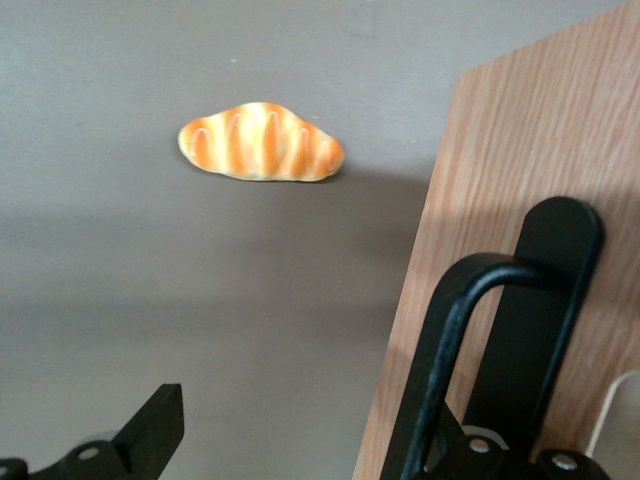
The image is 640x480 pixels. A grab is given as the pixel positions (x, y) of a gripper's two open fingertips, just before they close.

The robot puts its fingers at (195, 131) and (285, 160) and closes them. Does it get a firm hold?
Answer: No

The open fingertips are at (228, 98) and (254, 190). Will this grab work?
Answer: Yes

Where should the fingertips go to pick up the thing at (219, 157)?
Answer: [[263, 191], [266, 92]]

